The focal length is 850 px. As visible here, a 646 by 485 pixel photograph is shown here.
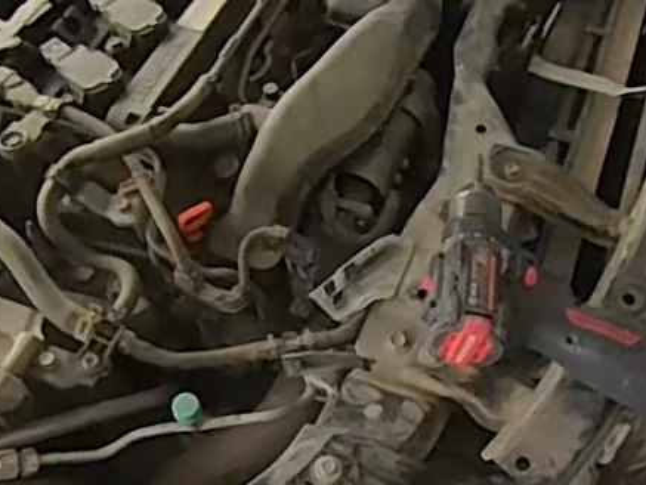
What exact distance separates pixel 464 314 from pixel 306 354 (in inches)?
5.13

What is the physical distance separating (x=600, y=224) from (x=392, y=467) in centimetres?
27.8

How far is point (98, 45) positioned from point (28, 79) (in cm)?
7.7

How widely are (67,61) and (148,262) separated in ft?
0.66

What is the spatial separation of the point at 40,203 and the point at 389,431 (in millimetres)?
322

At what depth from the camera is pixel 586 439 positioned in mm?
589

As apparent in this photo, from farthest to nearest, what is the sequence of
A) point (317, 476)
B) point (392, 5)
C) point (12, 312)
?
point (392, 5), point (12, 312), point (317, 476)

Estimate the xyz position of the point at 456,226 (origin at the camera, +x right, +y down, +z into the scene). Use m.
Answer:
(0.098, -0.011, 0.623)

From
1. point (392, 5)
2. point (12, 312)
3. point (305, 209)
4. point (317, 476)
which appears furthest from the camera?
point (392, 5)

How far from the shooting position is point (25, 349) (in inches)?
24.28

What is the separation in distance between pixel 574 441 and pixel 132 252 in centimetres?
36.7

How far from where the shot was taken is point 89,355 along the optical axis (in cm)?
61.2

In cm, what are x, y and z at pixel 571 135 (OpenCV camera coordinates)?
(23.5, -10.1, 79.7)

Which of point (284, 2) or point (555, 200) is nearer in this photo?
point (555, 200)

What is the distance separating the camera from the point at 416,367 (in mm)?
601

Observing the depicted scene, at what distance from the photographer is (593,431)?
0.59 meters

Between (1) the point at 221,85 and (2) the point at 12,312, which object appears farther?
(1) the point at 221,85

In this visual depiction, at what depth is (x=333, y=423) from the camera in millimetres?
577

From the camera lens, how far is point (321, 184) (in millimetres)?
720

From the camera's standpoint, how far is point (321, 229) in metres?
0.70

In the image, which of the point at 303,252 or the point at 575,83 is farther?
the point at 575,83

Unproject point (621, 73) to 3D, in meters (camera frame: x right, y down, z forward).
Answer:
(0.300, -0.170, 0.849)

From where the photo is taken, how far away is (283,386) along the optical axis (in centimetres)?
67.1
